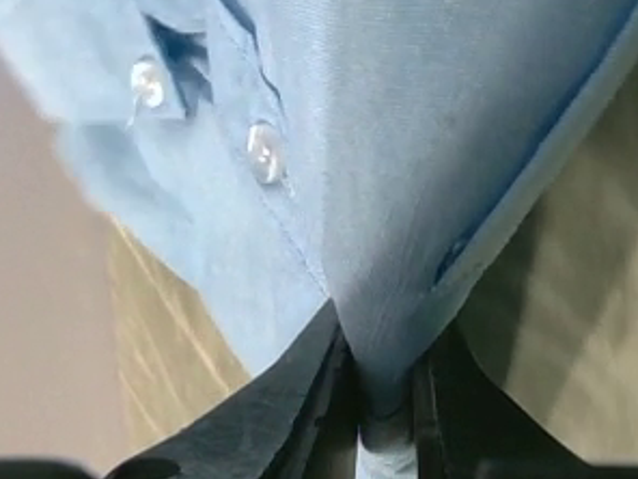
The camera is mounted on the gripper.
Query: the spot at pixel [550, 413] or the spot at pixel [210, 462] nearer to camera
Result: the spot at pixel [210, 462]
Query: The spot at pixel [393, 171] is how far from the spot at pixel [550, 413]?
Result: approx. 0.108 metres
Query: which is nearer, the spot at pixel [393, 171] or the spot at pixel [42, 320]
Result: the spot at pixel [393, 171]
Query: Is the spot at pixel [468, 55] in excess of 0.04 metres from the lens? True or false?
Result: true
